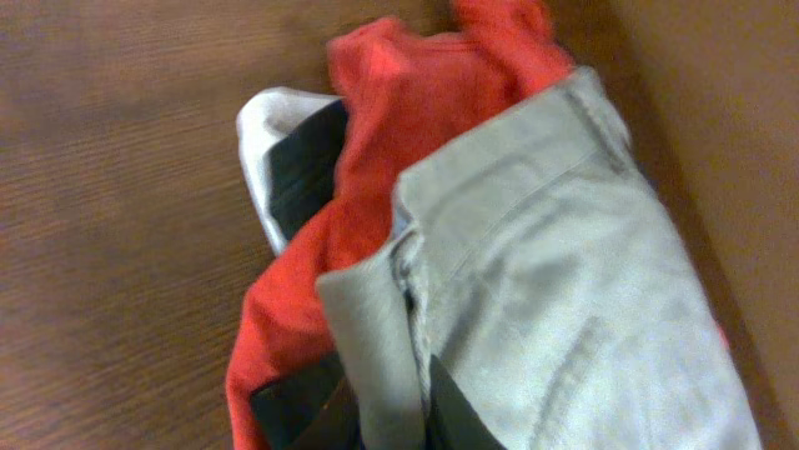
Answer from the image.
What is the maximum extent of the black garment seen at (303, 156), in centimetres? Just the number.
5
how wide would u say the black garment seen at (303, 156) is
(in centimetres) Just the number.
3
